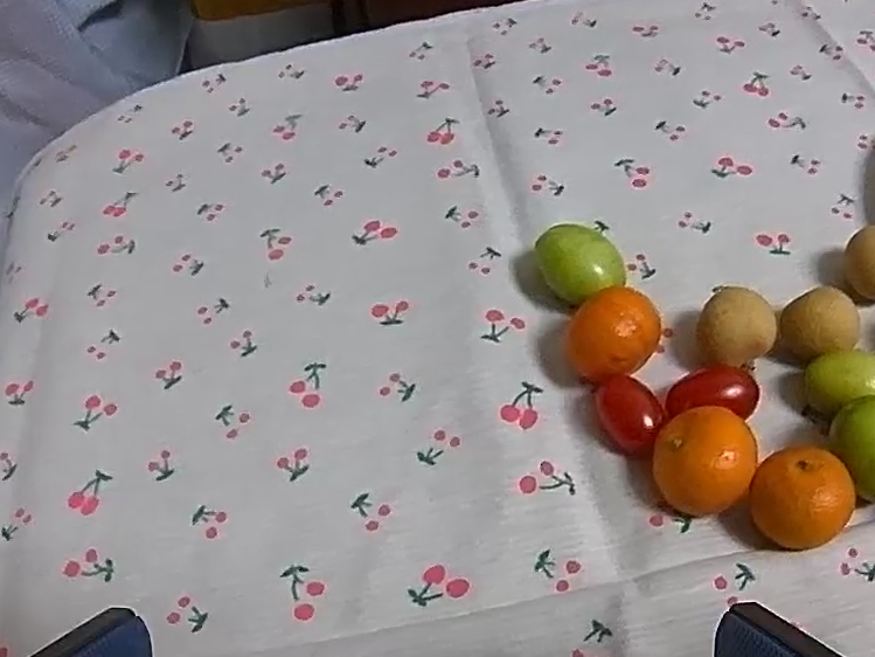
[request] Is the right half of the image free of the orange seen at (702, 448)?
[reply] no
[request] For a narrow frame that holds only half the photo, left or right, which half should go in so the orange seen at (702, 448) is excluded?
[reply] left
